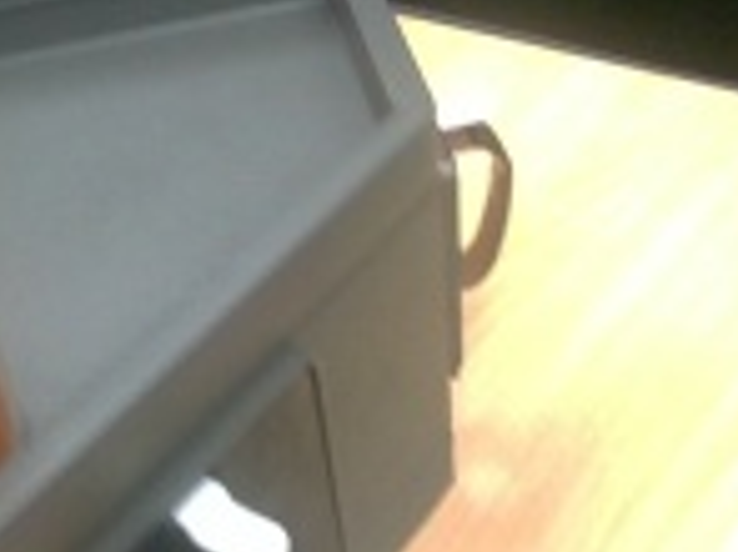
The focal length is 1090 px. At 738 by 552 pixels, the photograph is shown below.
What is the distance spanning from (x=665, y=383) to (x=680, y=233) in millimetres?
67

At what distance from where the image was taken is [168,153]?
27.3 centimetres

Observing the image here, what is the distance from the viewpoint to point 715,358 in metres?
0.338

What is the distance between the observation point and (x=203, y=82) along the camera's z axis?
0.971 ft

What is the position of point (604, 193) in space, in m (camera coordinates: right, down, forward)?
(0.079, -0.029, 0.398)

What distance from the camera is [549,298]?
14.17 inches

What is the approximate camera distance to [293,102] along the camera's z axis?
0.931 ft

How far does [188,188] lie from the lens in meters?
0.261

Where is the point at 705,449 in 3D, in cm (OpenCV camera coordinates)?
(8.8, 4.7, 31.3)

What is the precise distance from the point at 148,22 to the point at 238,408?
0.170 metres

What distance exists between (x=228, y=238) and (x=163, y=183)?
0.097 ft

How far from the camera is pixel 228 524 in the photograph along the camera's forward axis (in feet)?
0.566

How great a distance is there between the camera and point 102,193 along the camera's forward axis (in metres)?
0.262

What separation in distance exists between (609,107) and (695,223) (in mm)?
73

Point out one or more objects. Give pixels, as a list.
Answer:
- tray [188, 353]
